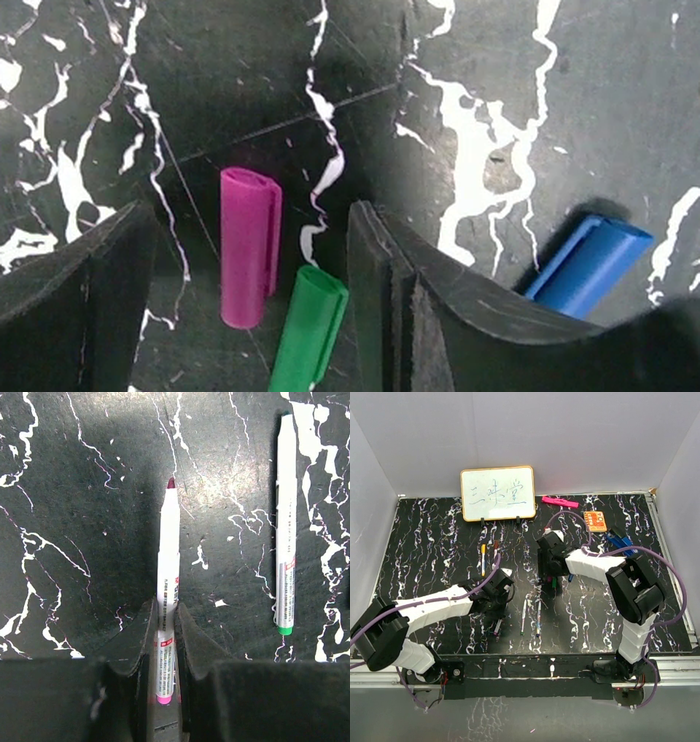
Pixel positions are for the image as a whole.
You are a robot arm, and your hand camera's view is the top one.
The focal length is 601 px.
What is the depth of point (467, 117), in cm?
14.2
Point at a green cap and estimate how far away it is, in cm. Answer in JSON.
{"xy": [304, 337], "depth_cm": 15.3}
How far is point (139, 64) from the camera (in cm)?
14.3
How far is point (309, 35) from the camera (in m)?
0.138
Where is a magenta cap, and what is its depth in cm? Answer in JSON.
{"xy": [247, 245], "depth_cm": 14.6}
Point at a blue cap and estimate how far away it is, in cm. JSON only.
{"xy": [589, 263], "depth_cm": 14.3}
